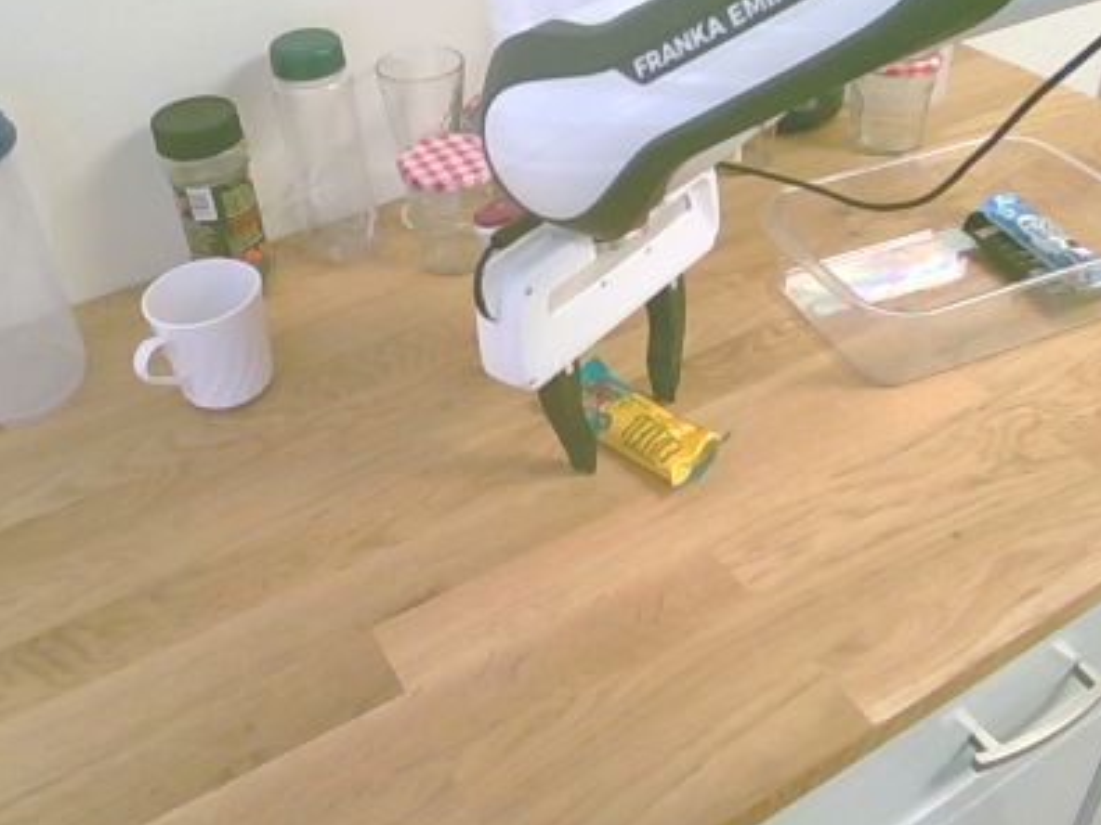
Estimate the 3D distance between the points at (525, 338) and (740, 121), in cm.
22.9
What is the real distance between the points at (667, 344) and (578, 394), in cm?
9.3
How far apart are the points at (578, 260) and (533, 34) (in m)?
0.185
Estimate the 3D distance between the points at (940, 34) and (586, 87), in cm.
13.9
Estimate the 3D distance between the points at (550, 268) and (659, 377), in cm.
18.0
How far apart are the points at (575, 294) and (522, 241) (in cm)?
4.8
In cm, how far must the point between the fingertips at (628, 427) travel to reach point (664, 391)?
4.0
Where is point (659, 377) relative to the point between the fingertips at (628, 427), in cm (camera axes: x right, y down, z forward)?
2.3, -3.3, 1.5
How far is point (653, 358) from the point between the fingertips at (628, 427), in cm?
5.1
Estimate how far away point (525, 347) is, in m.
0.612
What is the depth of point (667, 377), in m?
0.752
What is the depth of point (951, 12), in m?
0.353
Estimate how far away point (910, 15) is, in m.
0.359
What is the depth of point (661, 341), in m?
0.737
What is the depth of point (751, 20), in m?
0.390
